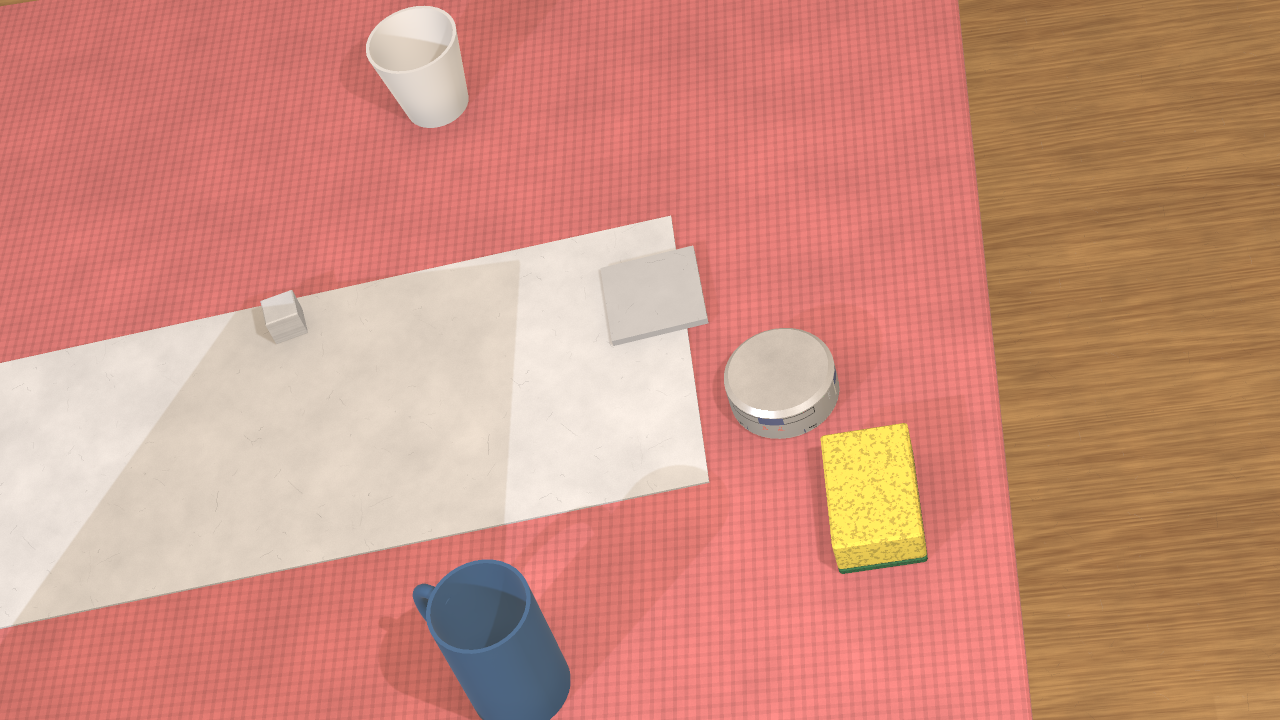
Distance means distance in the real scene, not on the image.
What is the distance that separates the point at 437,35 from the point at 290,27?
0.202 m

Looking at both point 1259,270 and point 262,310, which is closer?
point 262,310

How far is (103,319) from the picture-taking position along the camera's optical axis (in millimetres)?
1895

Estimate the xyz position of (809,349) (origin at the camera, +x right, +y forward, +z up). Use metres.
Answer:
(0.129, 1.667, 0.008)

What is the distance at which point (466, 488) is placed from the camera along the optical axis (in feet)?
5.577

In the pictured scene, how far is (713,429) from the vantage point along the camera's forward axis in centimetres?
168.5

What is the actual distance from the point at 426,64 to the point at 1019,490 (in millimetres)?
788

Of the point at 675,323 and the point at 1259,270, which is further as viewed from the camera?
the point at 1259,270

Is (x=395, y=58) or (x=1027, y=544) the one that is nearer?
(x=395, y=58)

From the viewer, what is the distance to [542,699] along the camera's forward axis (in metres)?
1.543

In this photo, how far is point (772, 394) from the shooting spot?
1.649 meters

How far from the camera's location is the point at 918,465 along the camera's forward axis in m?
1.625

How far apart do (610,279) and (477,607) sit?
34.6 cm

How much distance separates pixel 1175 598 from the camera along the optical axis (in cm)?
218.8

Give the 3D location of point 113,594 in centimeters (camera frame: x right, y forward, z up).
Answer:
(-41.1, 171.2, -18.3)

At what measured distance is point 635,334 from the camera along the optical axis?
1747 mm

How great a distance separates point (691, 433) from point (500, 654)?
0.282 metres
